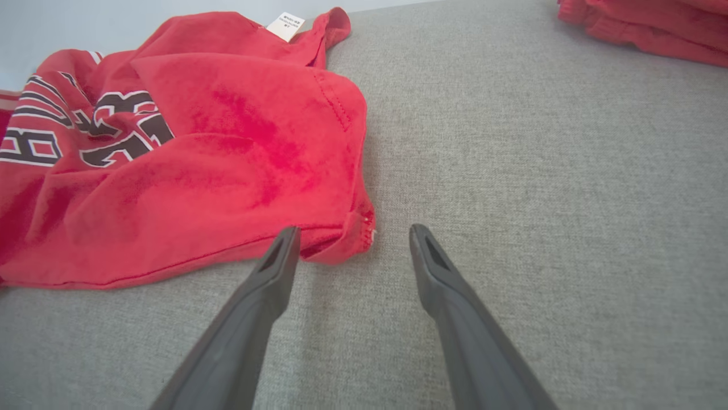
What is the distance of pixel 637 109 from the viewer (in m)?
0.146

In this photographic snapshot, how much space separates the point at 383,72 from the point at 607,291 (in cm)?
18.7

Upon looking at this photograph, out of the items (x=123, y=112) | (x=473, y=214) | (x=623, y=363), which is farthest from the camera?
(x=123, y=112)

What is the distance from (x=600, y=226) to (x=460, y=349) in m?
0.095

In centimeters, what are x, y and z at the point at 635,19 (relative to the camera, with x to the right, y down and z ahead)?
(16.9, -12.9, 16.3)

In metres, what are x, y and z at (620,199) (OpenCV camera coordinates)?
(0.112, -0.012, 0.119)

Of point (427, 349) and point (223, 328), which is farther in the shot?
point (427, 349)

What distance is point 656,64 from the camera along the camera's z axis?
0.546ft

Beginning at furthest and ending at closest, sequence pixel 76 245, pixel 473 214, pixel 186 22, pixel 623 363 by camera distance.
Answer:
pixel 186 22 → pixel 76 245 → pixel 473 214 → pixel 623 363

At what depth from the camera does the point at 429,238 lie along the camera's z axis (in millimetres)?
101

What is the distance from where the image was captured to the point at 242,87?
155 millimetres

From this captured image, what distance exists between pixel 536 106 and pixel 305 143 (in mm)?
132

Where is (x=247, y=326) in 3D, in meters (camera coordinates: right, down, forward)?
(-0.029, 0.025, 0.070)

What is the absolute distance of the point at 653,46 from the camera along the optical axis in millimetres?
170

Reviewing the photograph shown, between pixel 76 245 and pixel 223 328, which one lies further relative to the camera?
pixel 76 245

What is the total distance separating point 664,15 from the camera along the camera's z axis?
0.153 meters

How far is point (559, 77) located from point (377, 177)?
0.442 feet

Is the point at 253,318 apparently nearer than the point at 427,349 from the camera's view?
Yes

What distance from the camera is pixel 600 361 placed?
9.3cm

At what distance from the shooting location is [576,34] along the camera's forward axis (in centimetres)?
20.1

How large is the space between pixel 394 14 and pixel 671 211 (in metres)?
0.295

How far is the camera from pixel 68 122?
185 mm

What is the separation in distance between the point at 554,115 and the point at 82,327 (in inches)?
10.83
